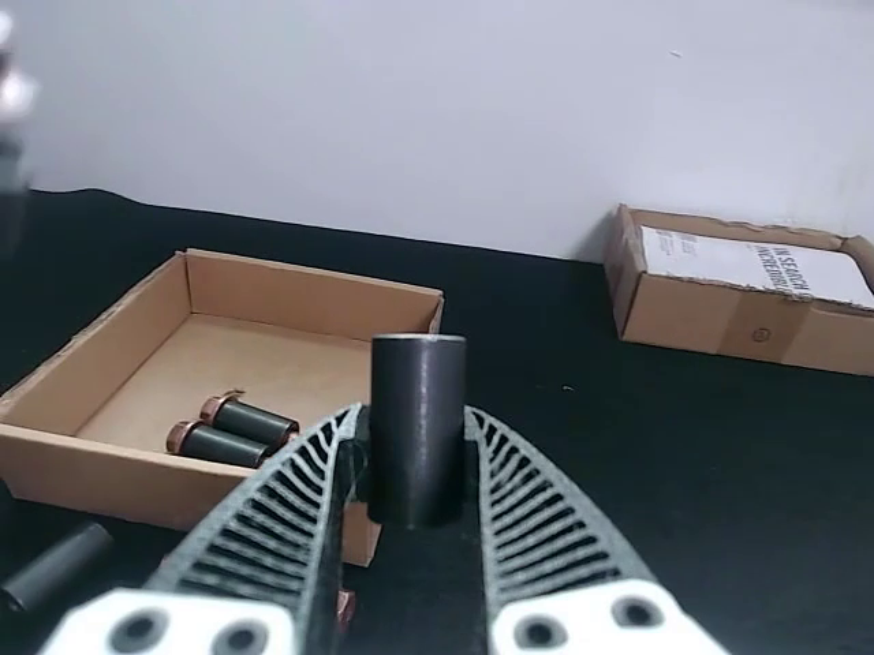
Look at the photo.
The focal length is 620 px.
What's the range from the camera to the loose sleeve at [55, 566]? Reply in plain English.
The range from the camera to the loose sleeve at [55, 566] is 9.1 inches.
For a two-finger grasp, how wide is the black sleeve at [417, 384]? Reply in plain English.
The black sleeve at [417, 384] is roughly 0.7 inches across.
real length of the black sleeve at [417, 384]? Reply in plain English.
The longest visible dimension of the black sleeve at [417, 384] is 1.5 inches.
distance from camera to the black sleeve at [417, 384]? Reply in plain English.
Judging by eye, the black sleeve at [417, 384] is 4.7 inches from the camera.
